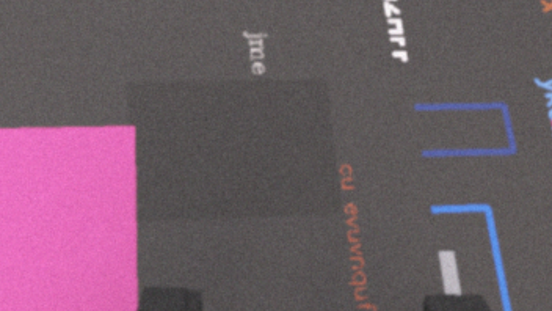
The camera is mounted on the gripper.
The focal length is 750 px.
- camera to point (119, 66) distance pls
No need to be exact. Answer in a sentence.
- In camera coordinates, point (119, 66) has a depth of 22 cm.
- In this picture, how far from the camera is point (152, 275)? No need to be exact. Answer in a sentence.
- The distance from the camera to point (152, 275) comes out to 20 cm.
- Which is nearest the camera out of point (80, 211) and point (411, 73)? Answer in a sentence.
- In this photo, of point (80, 211) and point (411, 73), the one closer to the camera is point (80, 211).
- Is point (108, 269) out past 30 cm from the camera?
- no
